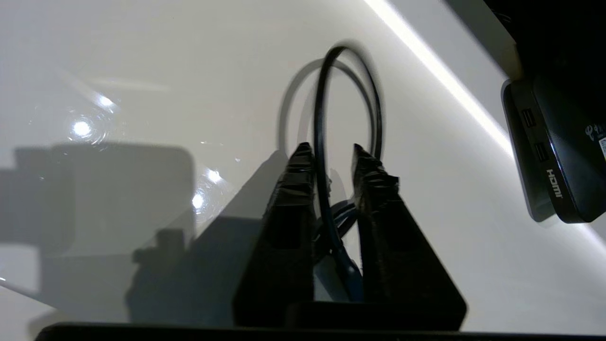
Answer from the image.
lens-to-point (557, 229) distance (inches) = 9.6
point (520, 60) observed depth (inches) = 10.7
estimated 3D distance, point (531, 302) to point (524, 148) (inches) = 4.7
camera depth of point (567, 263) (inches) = 9.4
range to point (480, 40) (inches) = 10.2
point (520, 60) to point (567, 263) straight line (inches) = 6.9
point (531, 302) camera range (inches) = 8.8
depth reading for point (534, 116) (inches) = 9.3
